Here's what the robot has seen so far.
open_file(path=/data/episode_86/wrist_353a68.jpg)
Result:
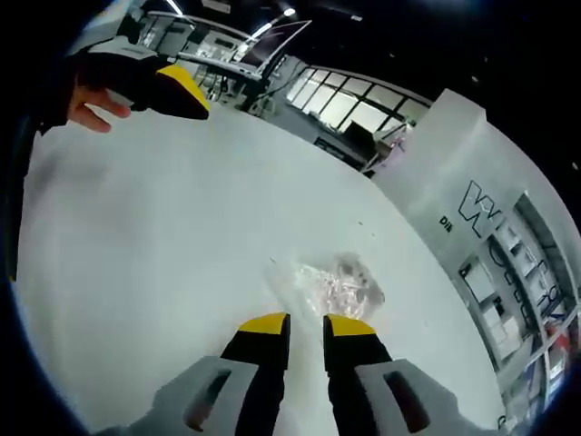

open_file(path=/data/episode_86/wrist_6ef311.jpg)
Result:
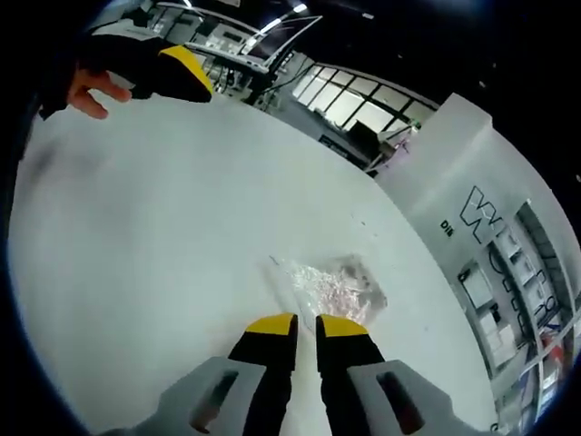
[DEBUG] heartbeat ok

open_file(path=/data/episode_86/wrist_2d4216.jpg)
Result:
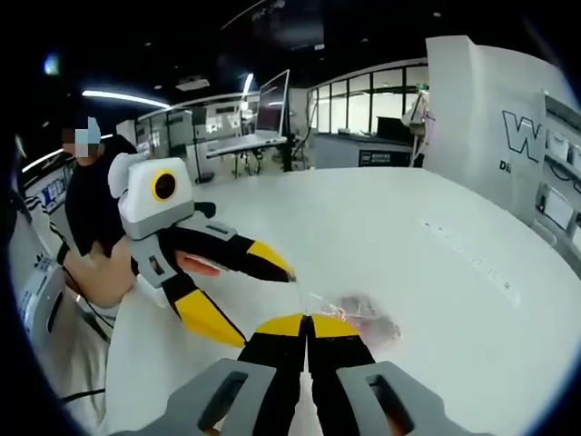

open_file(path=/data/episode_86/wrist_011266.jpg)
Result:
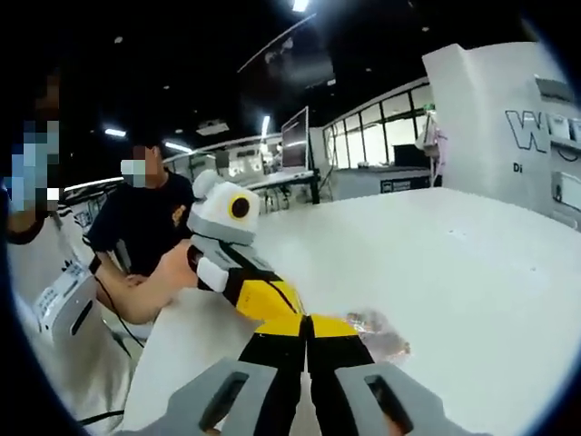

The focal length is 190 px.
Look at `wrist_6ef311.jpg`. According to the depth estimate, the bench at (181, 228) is 12.3 centimetres from the camera.
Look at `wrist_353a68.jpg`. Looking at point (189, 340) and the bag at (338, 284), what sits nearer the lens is point (189, 340).
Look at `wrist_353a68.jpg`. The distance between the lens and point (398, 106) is 300.8 centimetres.
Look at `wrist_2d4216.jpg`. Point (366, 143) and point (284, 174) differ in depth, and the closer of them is point (284, 174).
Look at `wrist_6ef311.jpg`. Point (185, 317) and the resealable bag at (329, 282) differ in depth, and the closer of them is point (185, 317).
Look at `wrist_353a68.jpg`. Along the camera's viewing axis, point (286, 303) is 14.8 centimetres out.
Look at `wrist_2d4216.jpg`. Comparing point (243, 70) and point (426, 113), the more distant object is point (243, 70).
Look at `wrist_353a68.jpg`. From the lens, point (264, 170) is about 30.1 centimetres away.
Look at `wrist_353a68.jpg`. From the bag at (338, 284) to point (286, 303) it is 6.5 centimetres.
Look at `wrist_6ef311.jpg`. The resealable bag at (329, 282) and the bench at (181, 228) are 14.4 centimetres apart.
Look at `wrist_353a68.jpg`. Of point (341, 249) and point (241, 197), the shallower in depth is point (241, 197).
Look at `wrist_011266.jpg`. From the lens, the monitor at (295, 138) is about 73.2 centimetres away.
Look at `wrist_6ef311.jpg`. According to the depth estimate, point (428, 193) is 211.9 centimetres from the camera.
